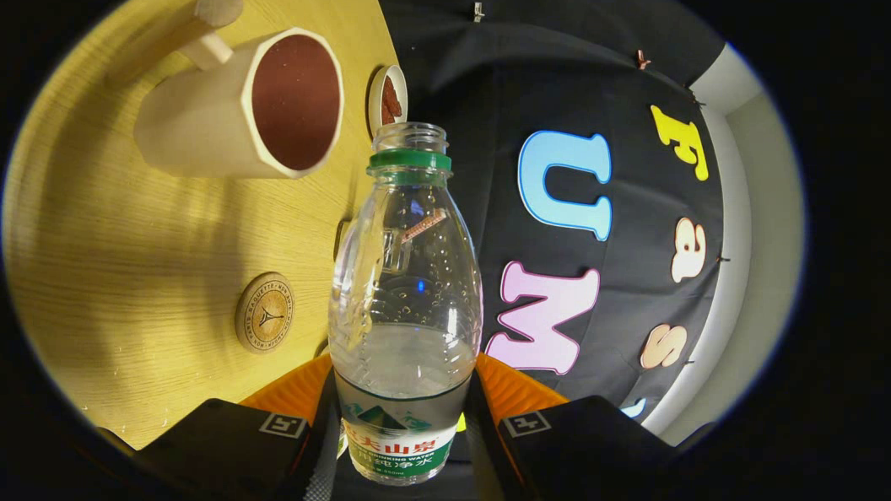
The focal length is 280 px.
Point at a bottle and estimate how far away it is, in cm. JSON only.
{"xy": [403, 329], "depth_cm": 8.8}
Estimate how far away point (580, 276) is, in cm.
62.5
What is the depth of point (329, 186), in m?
0.373
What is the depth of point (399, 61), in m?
0.785
